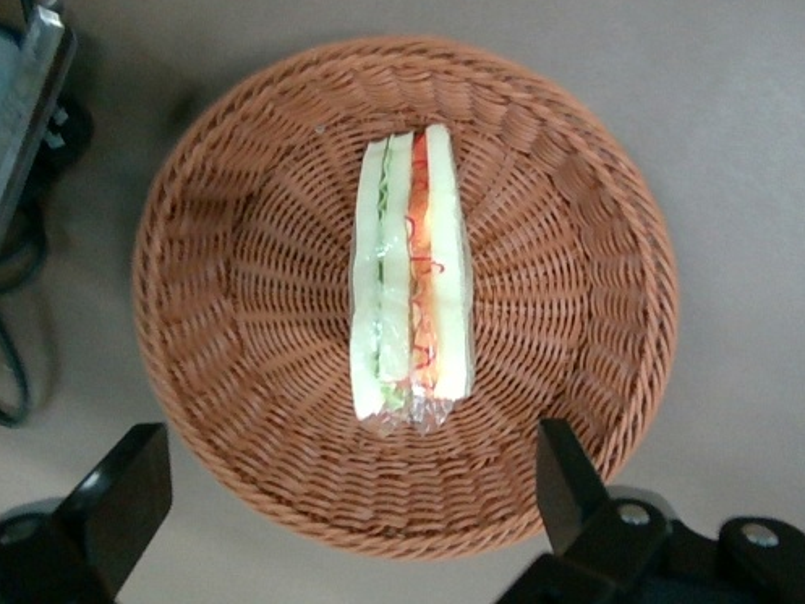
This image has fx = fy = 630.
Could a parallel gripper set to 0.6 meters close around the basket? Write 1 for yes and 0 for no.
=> 1
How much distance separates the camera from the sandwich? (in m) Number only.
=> 0.277
